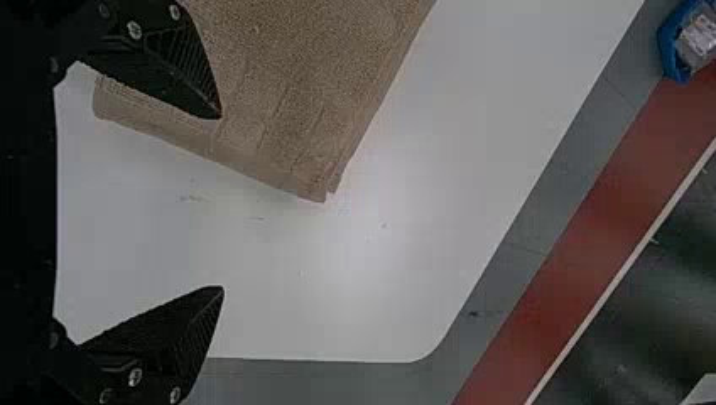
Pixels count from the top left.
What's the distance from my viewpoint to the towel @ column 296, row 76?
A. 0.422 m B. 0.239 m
B

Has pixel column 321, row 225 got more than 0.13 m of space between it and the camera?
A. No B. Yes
B

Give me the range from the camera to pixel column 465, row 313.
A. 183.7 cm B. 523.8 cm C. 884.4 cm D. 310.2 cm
A

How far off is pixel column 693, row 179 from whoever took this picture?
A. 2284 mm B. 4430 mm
A

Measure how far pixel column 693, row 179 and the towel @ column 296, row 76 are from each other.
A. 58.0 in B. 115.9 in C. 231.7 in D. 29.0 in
B

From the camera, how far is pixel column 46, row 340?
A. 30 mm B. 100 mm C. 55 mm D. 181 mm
B

